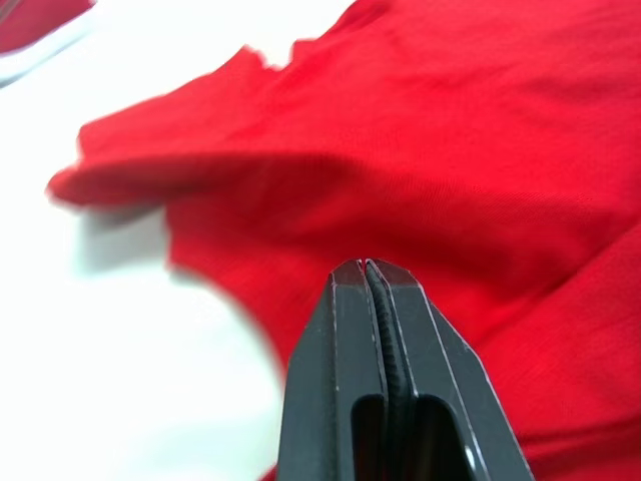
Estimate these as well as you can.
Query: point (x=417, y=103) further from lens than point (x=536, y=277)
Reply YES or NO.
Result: YES
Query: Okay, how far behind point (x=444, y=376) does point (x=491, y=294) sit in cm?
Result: 4.1
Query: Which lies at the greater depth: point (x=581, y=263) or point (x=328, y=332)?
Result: point (x=581, y=263)
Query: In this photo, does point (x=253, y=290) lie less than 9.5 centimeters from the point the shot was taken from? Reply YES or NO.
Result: NO
